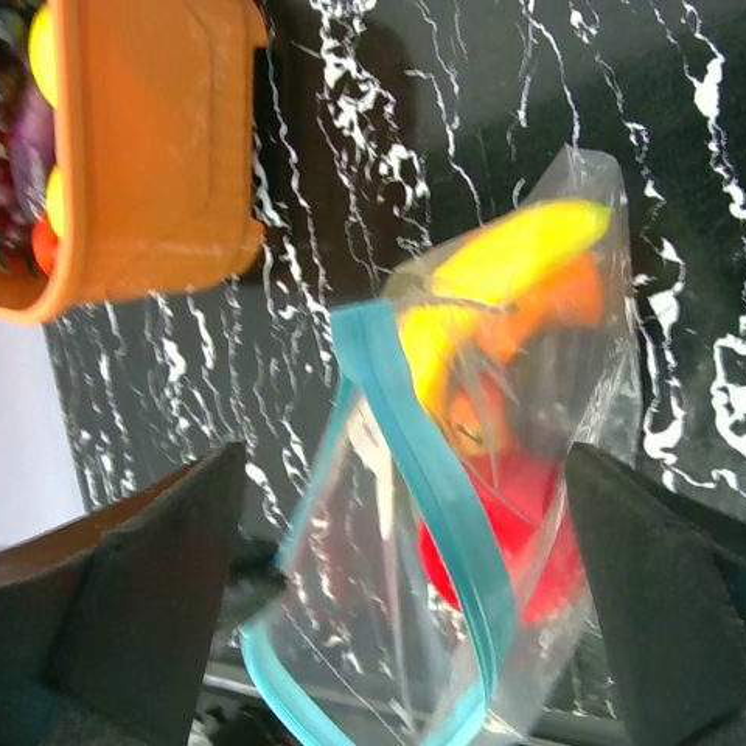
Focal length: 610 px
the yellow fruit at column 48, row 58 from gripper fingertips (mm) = 355
